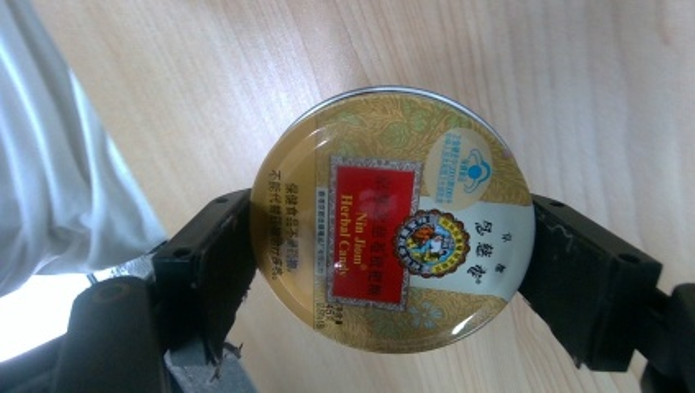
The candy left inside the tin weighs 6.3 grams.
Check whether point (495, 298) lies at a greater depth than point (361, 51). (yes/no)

no

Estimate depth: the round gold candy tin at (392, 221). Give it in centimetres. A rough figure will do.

8 cm

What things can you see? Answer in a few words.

A candy tin, black gripper fingers, a wooden surface and pale fabric

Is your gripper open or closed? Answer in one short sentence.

My gripper is partly open, with its fingers on either side of the tin.

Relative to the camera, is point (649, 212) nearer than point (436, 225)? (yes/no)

no

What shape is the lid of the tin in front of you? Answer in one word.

Round

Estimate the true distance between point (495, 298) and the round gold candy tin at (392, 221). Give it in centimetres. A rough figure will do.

3 cm

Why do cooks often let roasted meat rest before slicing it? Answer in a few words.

To keep the juices in

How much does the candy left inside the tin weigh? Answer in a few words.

6.3 grams

